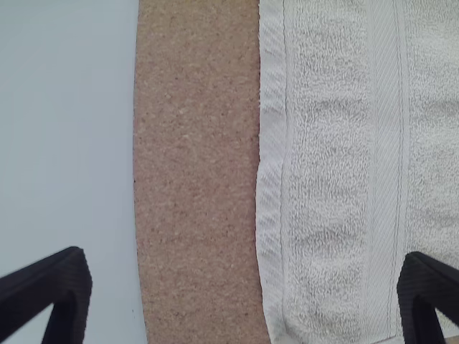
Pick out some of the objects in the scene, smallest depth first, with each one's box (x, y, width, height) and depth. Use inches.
- brown cork board: [134, 0, 135, 344], 8.2 in
- white towel: [256, 0, 203, 344], 8.4 in

